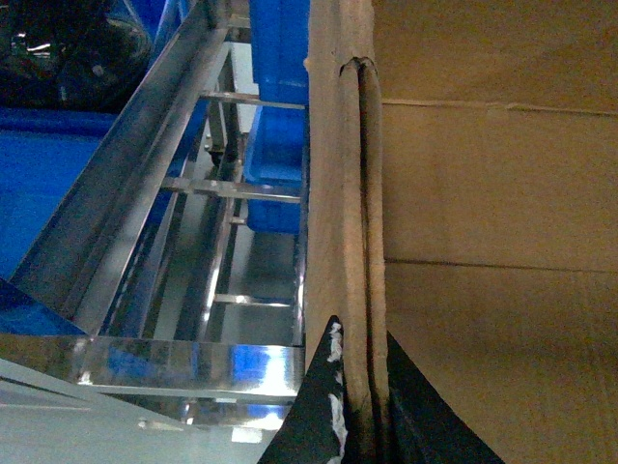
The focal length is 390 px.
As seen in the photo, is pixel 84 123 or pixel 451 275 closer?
pixel 451 275

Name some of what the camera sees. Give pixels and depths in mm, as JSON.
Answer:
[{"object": "silver shelf", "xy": [146, 213], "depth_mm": 410}]

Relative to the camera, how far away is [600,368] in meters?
0.259

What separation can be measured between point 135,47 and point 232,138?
38.3 cm

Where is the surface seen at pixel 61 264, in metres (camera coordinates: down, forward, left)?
(0.019, 0.323, 0.214)

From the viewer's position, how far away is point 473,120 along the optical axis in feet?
1.053

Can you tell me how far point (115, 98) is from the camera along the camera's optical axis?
2.022ft

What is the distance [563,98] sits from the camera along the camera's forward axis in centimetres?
31.2

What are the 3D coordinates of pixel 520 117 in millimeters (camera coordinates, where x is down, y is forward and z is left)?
(-104, 325, -170)

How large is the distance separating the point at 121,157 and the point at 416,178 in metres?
0.321

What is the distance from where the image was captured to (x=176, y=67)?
56.0 centimetres

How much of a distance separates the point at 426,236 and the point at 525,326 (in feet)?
0.299

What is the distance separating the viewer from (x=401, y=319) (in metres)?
0.263

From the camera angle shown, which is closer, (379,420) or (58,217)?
(379,420)

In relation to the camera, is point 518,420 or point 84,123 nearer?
point 518,420

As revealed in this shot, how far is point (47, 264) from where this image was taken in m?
0.308

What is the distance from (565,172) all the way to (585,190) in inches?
0.81

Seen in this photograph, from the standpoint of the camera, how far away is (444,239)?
28.6 cm
